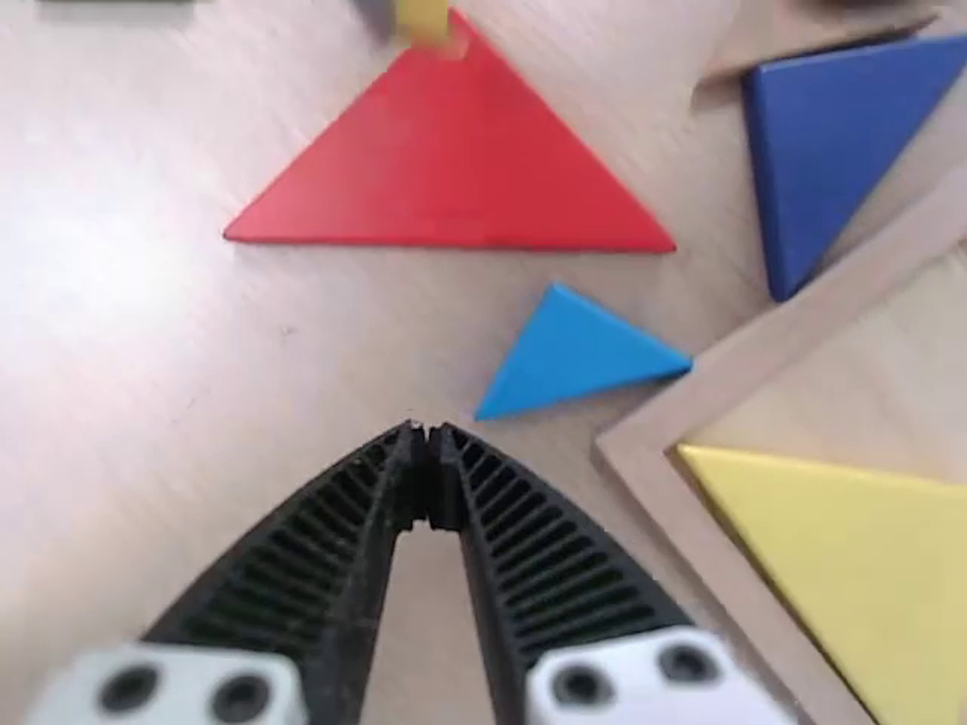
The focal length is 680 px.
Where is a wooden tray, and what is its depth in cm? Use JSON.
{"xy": [679, 434], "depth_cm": 14.9}
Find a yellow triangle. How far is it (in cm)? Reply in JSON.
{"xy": [846, 561], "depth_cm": 14.3}
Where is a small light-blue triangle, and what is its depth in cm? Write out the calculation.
Position in the image: (582, 355)
Endpoints: (557, 285), (585, 396)
Span in the image = √((585 − 557)² + (396 − 285)²) = 114 px
Actual span ≈ 2.5 cm
Depth = focal length × actual span ÷ span in the image = 680 × 2.5 ÷ 114 = 14.9 cm
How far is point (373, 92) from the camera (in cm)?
14.7
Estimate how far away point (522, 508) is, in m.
0.106
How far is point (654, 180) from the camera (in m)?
0.150
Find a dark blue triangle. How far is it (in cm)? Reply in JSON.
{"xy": [846, 136], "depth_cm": 14.2}
